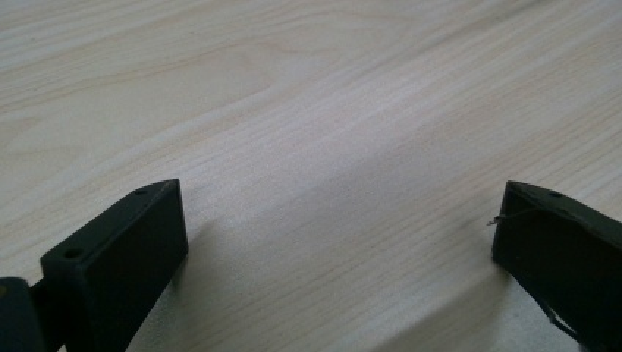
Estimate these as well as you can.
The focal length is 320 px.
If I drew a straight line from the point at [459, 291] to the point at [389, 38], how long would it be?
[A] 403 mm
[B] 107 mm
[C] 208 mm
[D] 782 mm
[B] 107 mm
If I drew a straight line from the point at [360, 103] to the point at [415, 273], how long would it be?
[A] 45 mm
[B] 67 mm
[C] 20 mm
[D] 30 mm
[B] 67 mm
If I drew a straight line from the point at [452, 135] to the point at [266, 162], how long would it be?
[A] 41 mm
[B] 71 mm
[B] 71 mm
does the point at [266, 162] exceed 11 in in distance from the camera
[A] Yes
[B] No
[B] No
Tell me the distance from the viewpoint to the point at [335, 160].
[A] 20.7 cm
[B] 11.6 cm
[B] 11.6 cm
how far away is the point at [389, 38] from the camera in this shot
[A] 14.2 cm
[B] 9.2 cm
[A] 14.2 cm
